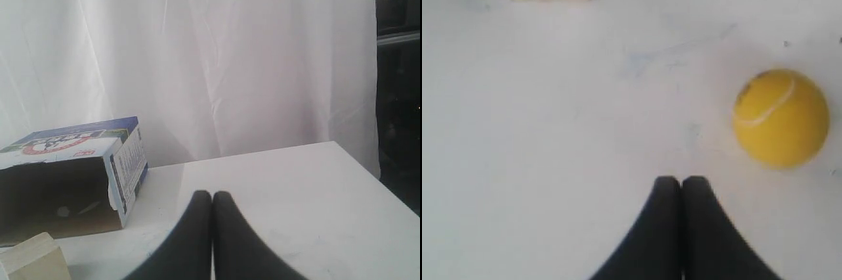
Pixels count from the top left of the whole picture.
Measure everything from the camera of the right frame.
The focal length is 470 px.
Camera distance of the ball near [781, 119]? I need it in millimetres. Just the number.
274
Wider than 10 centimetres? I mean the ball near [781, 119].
No.
